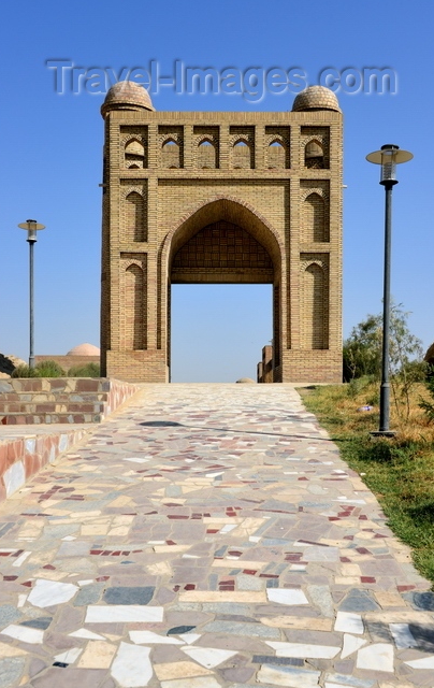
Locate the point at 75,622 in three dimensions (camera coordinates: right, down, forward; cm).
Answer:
(-82, 162, 368)

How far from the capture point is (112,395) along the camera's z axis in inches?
474

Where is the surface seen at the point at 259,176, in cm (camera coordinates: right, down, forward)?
(143, -564, 2135)

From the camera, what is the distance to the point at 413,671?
317cm

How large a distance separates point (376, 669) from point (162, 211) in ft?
63.4

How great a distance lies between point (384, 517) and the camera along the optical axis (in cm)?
569

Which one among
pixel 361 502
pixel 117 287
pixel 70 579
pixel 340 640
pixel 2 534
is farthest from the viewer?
pixel 117 287

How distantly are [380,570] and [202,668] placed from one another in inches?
70.2

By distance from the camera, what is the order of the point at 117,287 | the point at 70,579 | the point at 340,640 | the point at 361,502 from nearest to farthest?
the point at 340,640, the point at 70,579, the point at 361,502, the point at 117,287

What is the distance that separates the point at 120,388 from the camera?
1320 cm

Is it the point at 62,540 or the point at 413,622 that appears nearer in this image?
the point at 413,622

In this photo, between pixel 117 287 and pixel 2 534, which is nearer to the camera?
pixel 2 534

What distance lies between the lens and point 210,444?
8.88m

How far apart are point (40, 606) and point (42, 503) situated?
2.14 m

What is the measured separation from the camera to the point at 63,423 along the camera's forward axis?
36.0 ft

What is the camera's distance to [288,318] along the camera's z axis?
21328 mm

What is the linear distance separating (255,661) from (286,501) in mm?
2880

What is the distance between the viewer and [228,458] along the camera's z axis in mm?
7972

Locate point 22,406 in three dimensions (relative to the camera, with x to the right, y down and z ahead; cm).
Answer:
(-339, 109, 1102)

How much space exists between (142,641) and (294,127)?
20.2 meters

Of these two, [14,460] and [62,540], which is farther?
[14,460]

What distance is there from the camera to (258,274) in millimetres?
23396

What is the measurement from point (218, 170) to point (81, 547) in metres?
18.1
